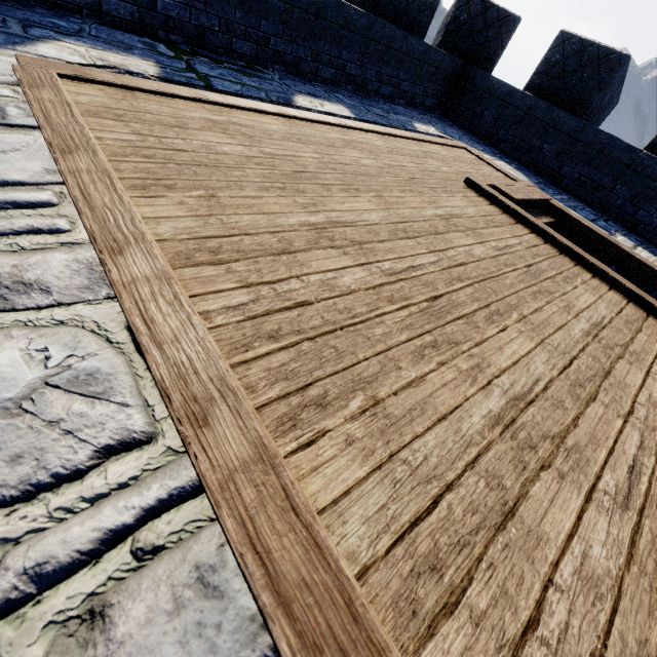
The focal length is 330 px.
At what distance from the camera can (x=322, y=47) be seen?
5.08 metres

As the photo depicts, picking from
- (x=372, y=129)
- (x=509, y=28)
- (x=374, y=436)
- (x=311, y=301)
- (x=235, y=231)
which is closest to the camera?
(x=374, y=436)

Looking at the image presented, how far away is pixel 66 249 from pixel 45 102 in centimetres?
137

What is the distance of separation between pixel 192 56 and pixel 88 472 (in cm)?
474

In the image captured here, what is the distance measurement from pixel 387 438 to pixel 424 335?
68cm

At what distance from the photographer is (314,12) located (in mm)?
4668

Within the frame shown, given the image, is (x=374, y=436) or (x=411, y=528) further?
(x=374, y=436)

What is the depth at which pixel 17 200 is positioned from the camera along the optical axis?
54.1 inches

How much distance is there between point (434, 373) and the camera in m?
1.53

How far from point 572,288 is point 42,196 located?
373 centimetres

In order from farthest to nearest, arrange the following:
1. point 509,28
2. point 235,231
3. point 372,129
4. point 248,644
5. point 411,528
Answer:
1. point 509,28
2. point 372,129
3. point 235,231
4. point 411,528
5. point 248,644

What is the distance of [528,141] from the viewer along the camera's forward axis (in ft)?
21.4

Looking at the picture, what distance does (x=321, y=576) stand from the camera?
0.82m

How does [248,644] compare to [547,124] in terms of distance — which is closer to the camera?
[248,644]

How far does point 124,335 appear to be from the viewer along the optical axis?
1.12m

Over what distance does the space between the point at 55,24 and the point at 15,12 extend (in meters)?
0.27

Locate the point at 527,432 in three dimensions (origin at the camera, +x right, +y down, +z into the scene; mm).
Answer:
(886, 465, 1465)

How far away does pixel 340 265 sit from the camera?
1.89 meters

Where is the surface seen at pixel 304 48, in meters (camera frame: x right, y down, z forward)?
(-0.36, -4.20, 4.94)

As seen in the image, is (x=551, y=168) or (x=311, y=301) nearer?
(x=311, y=301)

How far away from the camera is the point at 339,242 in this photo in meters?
2.05

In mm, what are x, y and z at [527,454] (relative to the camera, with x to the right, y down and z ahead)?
(833, 527, 1377)

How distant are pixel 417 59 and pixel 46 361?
307 inches
